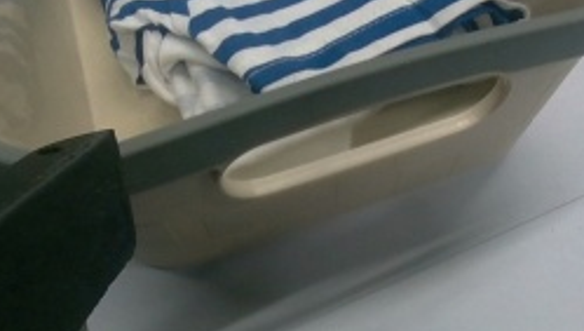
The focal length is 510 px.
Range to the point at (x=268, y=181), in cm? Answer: Close to 15.0 cm.
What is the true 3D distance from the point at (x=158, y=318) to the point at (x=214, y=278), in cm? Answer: I get 2.3 cm.
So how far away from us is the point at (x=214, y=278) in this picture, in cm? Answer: Approximately 18.7 cm.
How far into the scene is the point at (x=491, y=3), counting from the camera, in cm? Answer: Close to 18.8 cm.
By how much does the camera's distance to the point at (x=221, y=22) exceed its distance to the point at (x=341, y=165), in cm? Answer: Something like 4.0 cm.
